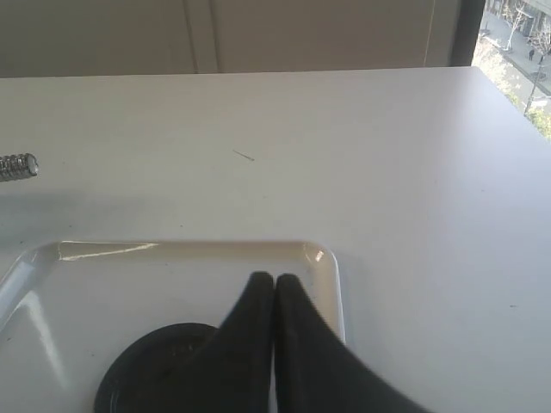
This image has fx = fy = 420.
Input: Does the plate at <159, 371> appear closer to the camera than point <210, 254> in this picture?
A: No B: Yes
Output: B
Input: Between point <398, 364> and point <73, 340>, how far is it?
A: 2.6 cm B: 10.7 cm C: 21.7 cm D: 5.2 cm
Output: C
Input: dist point <391, 249> to the plate at <159, 371>?
A: 19.5 cm B: 10.3 cm
Output: A
Input: Looking at this photo, is point <118, 27> farther from the camera than point <73, 340>?
A: Yes B: No
Output: A
